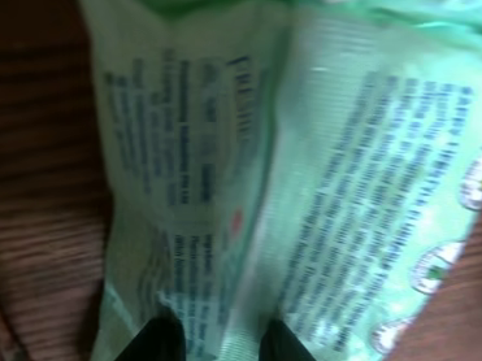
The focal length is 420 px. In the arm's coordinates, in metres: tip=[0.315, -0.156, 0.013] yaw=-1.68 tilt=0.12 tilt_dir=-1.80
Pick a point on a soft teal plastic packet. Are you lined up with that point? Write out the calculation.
Soft teal plastic packet: at (315, 103)
Spot straight below the gripper: (212, 339)
Offset right in the image ≈ 0.017 m
Offset up in the image ≈ 0.054 m
Image right, in the arm's axes = (cos(yaw), sin(yaw)) = (cos(-1.68), sin(-1.68)) = (-0.109, -0.994)
Image up, in the arm's axes = (-sin(yaw), cos(yaw)) = (0.994, -0.109)
Move = offset right × image right + offset up × image up = 0.017 × (-0.109, -0.994) + 0.054 × (0.994, -0.109) = (0.052, -0.023) m
Goal = tip + move = (0.315, -0.156) + (0.052, -0.023) = (0.367, -0.179) m
Length of the move = √(0.052² + (-0.023)²) = 0.057 m
Lined up (within 0.02 m)? 0.057 ≥ 0.02, so no
